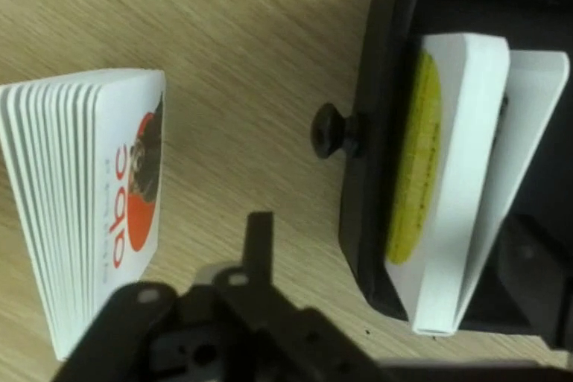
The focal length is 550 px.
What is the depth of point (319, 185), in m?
0.272
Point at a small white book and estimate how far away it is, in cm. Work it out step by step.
Location: (472, 129)
Endpoints: (433, 334), (499, 37)
Size in the image = √((499 - 433)² + (334 - 37)²) = 304 px
Physical size ≈ 9.7 cm
Distance = focal length · physical size / size in the image = 550 · 9.7 / 304 = 17.5 cm
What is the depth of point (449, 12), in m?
0.251
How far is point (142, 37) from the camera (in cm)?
25.2
